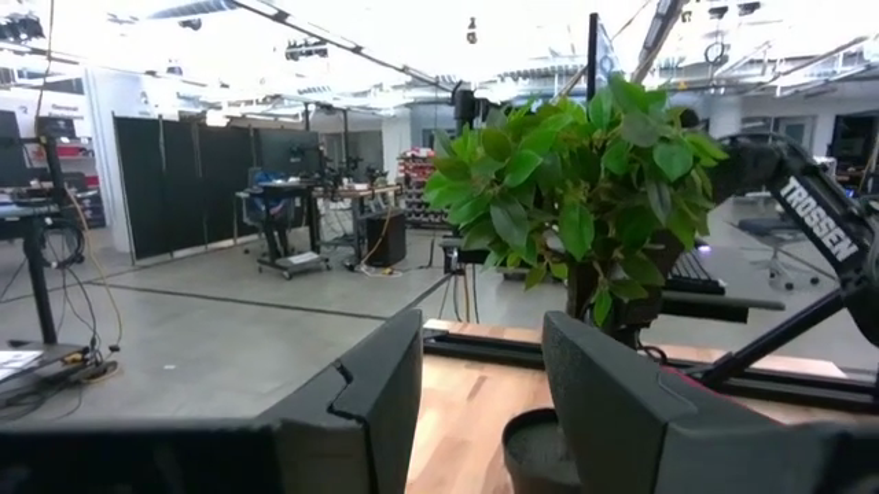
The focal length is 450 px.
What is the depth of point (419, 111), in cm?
539.5
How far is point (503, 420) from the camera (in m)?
0.707
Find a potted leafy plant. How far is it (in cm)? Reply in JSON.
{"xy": [572, 185], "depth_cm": 32.5}
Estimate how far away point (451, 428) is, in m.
0.686
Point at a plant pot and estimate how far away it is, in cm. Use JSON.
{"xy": [539, 461], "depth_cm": 45.5}
